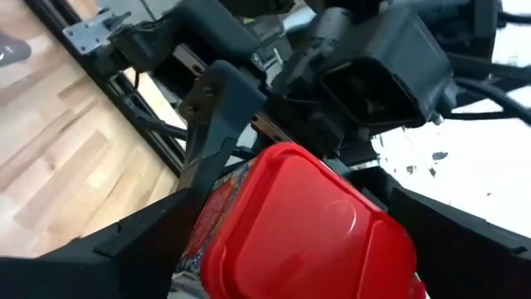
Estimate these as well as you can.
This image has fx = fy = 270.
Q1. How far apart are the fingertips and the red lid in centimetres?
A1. Close to 3.8 cm.

